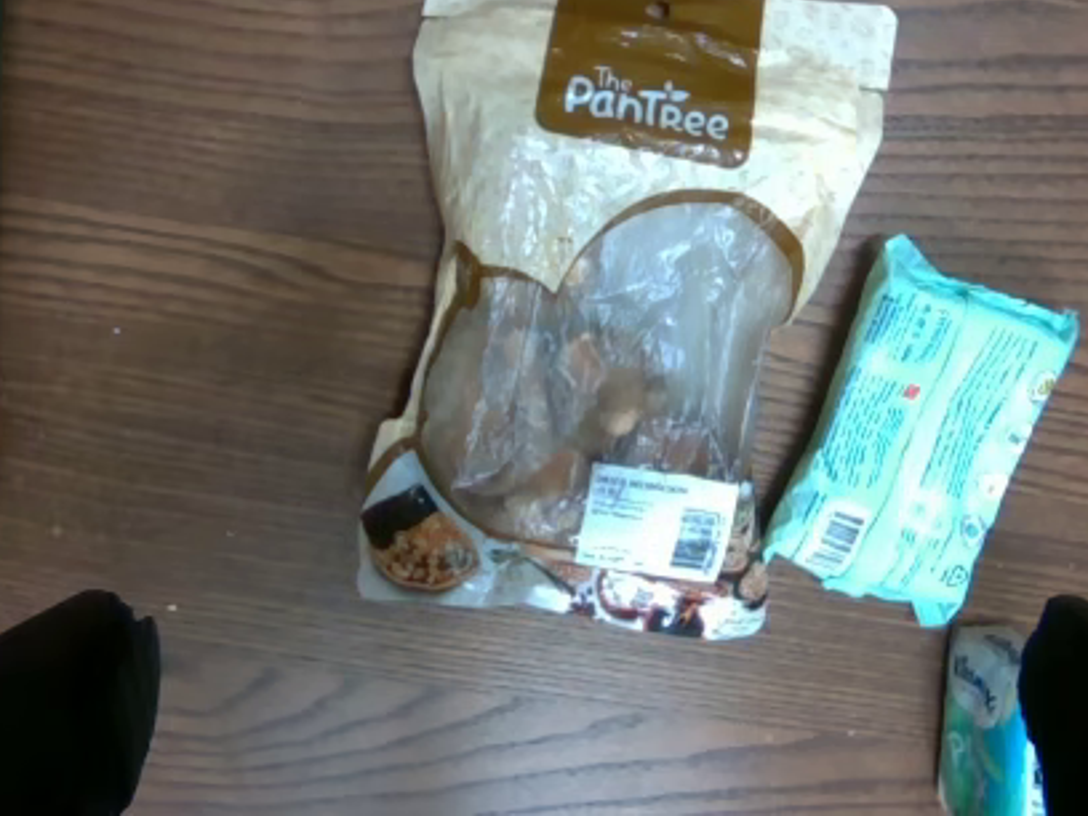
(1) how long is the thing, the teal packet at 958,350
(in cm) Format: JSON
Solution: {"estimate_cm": 11.7}
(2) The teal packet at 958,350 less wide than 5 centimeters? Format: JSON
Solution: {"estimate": false}
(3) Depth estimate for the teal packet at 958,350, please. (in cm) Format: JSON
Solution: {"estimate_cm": 29.2}
